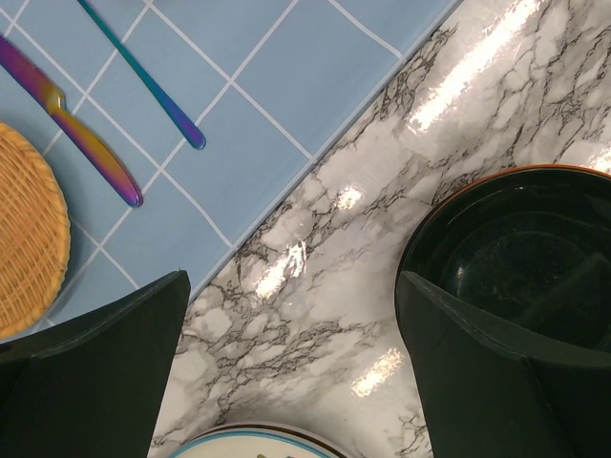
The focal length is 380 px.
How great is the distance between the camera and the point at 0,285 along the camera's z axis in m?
0.300

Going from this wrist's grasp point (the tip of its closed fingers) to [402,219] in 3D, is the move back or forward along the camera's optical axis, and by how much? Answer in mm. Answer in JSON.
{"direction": "forward", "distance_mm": 99}

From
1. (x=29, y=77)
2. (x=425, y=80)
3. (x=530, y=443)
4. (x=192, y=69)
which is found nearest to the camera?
(x=530, y=443)

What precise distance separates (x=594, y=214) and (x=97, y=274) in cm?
33.7

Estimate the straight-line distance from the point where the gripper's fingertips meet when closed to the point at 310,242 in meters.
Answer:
0.113

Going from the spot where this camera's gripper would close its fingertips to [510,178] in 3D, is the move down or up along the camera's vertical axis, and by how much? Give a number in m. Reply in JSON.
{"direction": "up", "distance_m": 0.048}

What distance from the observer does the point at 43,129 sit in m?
0.290

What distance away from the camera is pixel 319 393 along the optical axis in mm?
273

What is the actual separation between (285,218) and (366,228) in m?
0.056

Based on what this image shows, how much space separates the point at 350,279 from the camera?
0.850 ft

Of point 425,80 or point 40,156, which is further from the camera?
point 40,156

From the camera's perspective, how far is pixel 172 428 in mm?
300

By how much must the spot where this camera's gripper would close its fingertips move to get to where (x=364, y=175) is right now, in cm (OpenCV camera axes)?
(4.4, -5.8, 10.1)

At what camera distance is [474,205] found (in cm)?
20.5

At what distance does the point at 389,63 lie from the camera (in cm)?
23.2

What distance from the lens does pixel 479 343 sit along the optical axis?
0.264ft

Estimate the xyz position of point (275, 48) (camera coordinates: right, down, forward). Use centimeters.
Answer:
(-2.2, -12.5, 25.0)

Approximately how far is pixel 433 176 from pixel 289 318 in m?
0.140

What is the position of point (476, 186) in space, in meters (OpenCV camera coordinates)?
(0.090, -0.025, 0.199)

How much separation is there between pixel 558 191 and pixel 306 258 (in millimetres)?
155

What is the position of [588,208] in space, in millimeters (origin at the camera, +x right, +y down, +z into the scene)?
(149, -13, 197)

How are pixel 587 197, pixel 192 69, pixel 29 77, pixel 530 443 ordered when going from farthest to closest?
1. pixel 29 77
2. pixel 192 69
3. pixel 587 197
4. pixel 530 443

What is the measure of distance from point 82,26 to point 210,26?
102mm

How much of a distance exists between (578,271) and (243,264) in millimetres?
211

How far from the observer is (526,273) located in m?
0.217

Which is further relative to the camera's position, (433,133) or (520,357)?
(433,133)

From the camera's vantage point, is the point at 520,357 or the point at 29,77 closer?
the point at 520,357
